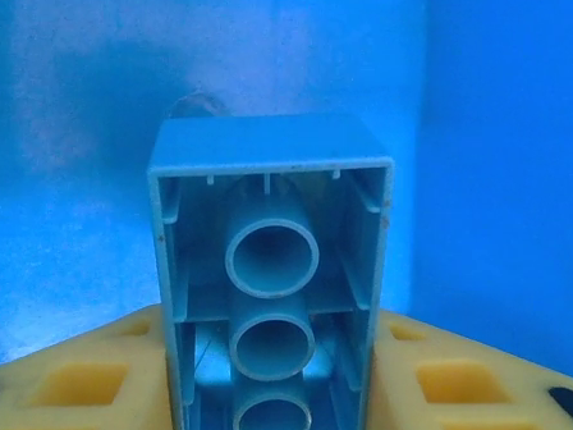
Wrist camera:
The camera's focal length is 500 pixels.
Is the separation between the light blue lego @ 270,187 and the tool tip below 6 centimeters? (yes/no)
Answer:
Yes
